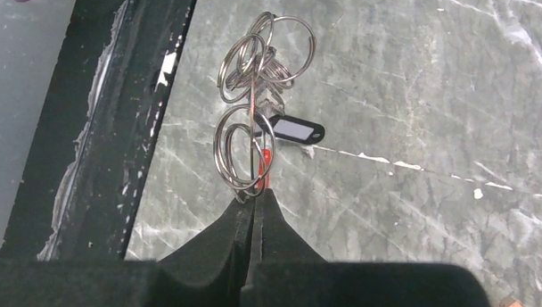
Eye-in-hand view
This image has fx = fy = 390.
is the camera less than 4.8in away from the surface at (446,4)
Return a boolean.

false

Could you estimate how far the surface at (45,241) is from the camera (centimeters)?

33.6cm

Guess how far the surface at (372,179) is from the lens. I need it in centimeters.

29.1cm

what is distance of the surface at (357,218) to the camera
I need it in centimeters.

28.9cm

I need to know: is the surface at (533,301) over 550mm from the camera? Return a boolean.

false

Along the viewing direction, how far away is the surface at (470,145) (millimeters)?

279mm

